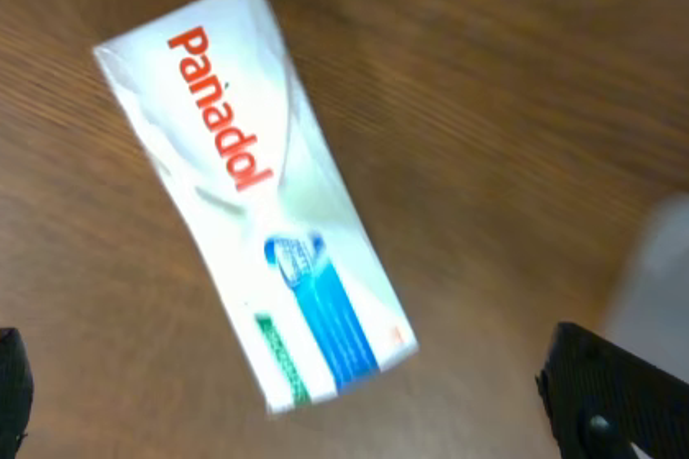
[INFO] side shift to align with the white Panadol box located at (x=200, y=76): left by 2.5 cm
[INFO] remaining stroke from the fingertips to the white Panadol box located at (x=200, y=76): 7.4 cm
